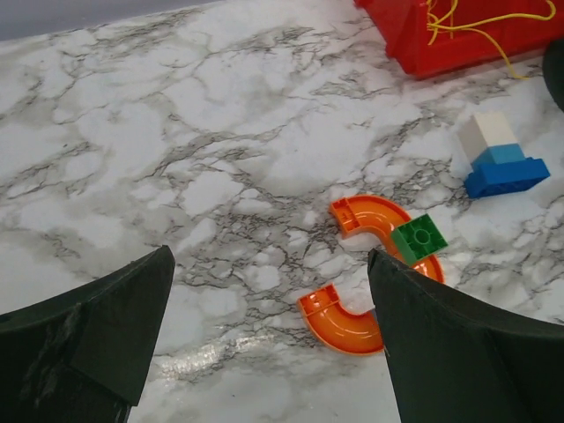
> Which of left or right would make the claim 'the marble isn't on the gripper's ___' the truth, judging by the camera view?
Right
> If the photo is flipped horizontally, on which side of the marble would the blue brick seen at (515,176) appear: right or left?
Left
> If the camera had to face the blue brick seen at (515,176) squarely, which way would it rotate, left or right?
Right
